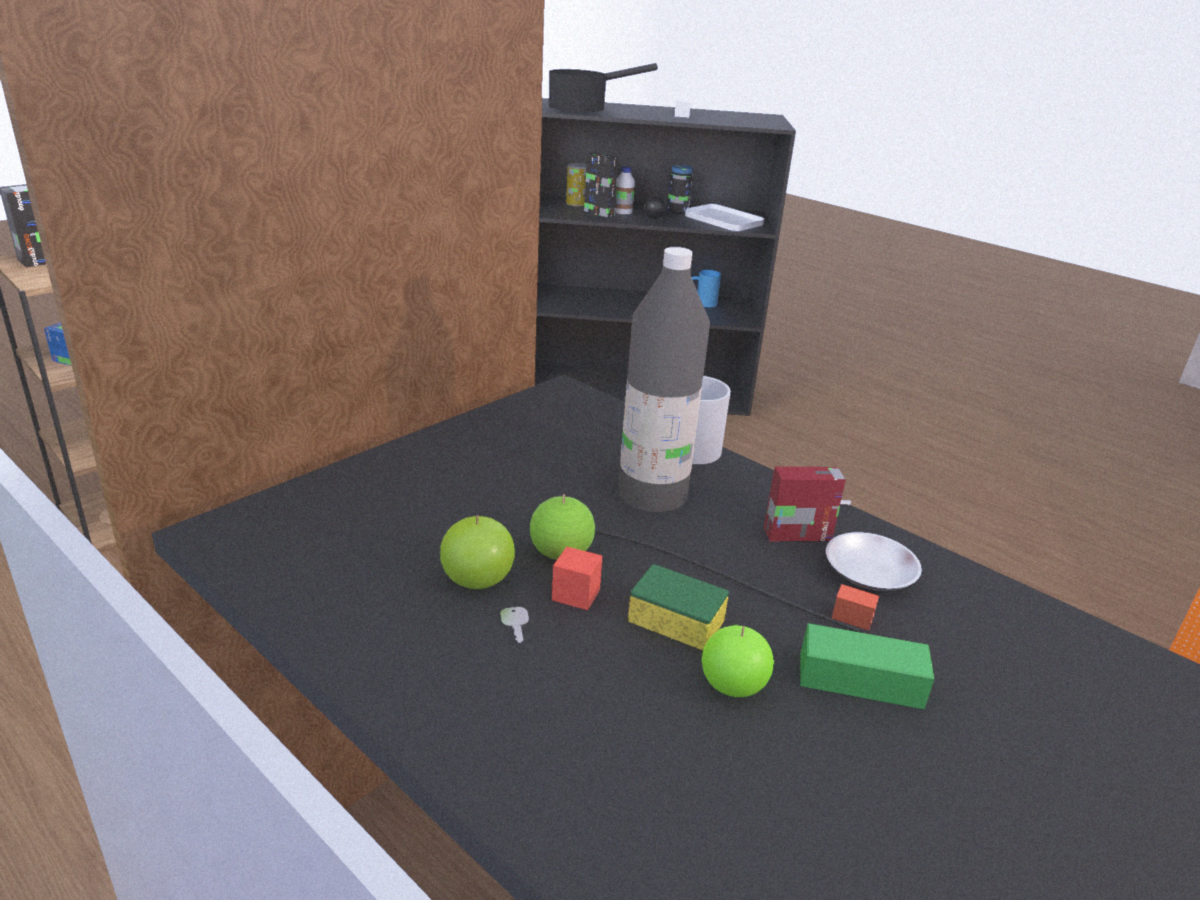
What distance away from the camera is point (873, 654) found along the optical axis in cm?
83.2

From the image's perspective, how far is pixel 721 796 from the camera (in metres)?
0.73

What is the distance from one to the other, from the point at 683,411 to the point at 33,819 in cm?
131.9

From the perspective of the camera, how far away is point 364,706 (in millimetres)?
791

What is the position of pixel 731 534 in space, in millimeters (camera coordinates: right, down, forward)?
(155, 100, 1060)

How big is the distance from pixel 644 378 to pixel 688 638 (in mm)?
300

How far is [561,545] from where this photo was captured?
3.148 ft

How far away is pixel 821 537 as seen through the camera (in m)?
1.05

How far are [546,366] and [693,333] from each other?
2.23 metres

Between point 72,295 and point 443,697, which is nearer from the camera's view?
point 443,697

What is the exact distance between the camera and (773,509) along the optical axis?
103.8cm

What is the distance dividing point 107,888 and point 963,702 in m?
1.32

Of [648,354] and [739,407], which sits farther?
[739,407]

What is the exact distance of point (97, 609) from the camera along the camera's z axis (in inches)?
27.46

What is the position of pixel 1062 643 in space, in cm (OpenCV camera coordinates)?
(47.6, 19.9, 92.4)

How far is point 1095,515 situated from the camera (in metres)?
2.55

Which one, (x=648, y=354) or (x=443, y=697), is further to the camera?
(x=648, y=354)
